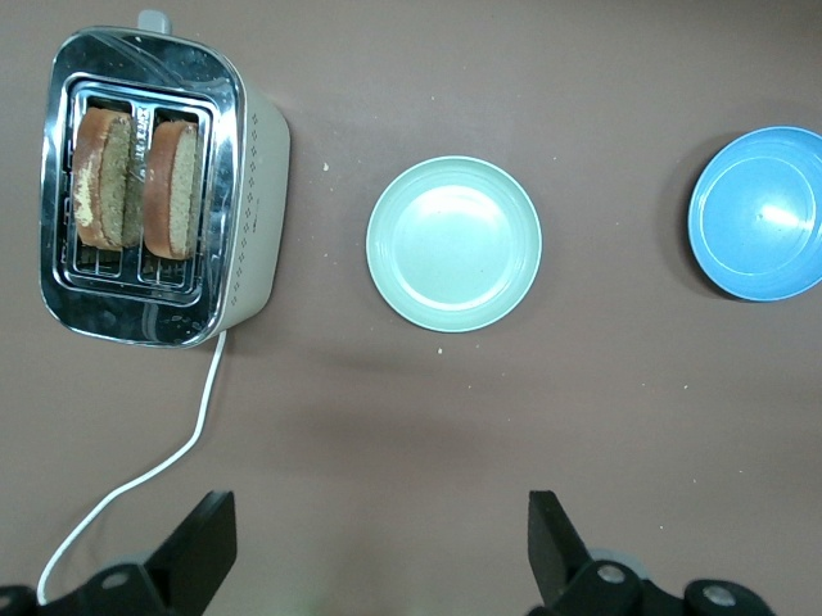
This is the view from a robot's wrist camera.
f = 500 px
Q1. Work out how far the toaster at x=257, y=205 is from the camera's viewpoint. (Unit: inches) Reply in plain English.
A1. The estimated depth of the toaster at x=257, y=205 from the camera is 18.1 inches.

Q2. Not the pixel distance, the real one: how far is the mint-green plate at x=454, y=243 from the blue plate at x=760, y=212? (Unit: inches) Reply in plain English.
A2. The blue plate at x=760, y=212 lies at a distance from the mint-green plate at x=454, y=243 of about 14.3 inches.

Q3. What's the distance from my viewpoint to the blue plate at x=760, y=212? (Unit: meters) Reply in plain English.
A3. In this image, the depth of the blue plate at x=760, y=212 is roughly 0.581 meters.

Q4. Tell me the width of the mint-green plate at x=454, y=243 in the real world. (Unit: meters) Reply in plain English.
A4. The mint-green plate at x=454, y=243 is roughly 0.201 meters across.

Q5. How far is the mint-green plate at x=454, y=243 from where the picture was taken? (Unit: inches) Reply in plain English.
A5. In this image, the depth of the mint-green plate at x=454, y=243 is roughly 22.9 inches.

